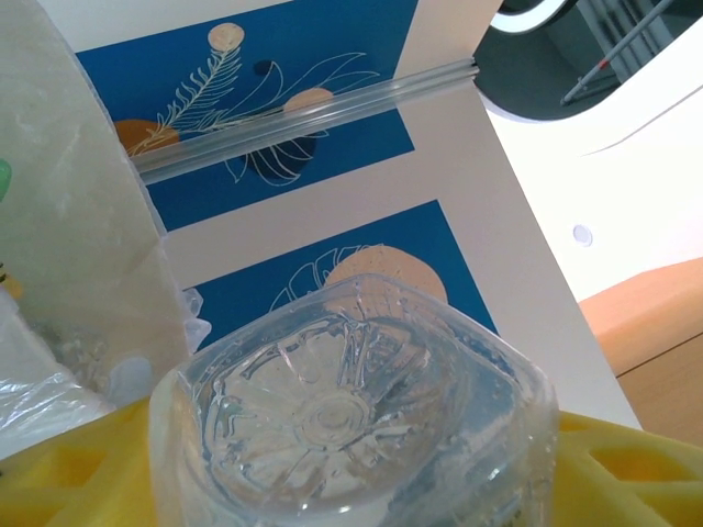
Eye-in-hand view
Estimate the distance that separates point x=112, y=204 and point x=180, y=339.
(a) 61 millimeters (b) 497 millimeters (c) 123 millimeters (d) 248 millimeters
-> c
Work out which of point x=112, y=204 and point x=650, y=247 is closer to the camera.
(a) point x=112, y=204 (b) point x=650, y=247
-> a
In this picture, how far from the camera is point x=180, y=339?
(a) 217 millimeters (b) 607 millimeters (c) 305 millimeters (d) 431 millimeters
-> c
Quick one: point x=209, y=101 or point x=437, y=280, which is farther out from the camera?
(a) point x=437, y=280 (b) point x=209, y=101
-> a
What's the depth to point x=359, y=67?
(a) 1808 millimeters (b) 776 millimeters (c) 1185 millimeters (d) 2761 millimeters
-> b
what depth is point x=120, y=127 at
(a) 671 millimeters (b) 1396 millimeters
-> a
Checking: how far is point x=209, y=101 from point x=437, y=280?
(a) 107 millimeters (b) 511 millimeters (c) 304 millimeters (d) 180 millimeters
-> b
